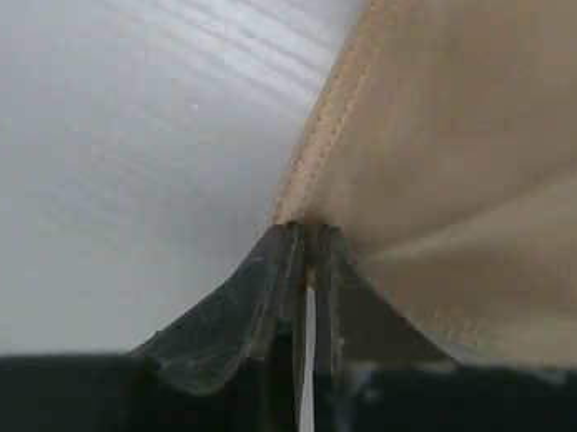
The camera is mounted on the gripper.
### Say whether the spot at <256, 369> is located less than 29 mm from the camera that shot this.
No

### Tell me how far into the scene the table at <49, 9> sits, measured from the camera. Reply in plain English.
Estimated at 146 mm.

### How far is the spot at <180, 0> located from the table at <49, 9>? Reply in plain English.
About 32 mm apart.

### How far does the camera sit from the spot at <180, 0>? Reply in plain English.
The depth is 138 mm.

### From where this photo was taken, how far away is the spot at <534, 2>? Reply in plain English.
About 118 mm.

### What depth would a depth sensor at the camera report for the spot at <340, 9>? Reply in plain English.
130 mm.

